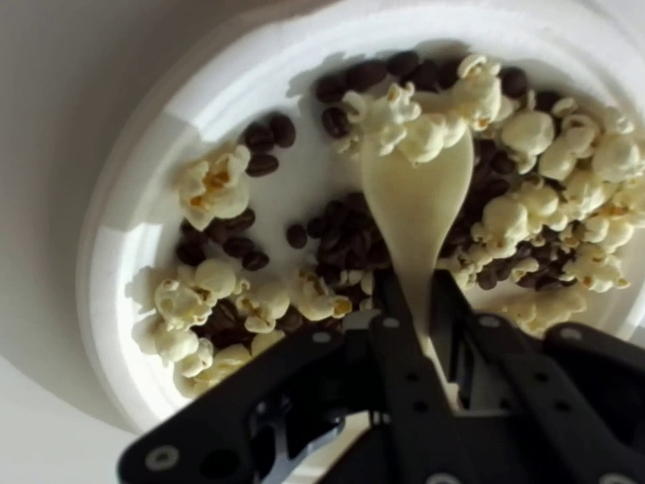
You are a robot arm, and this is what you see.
Of point x=163, y=119 and point x=517, y=413, the one sitting further away is point x=163, y=119.
Looking through the camera, the white spoon at x=418, y=195 is about 0.154 m away.
Measured from the camera, point x=602, y=109 is 0.163 m away.
Comparing point x=99, y=136 and point x=233, y=276, the more distant object is point x=233, y=276.
distance from point x=233, y=276 to the white spoon at x=418, y=195 is roughly 0.068 m
The z-distance from the camera to point x=203, y=207 is 0.148 m.
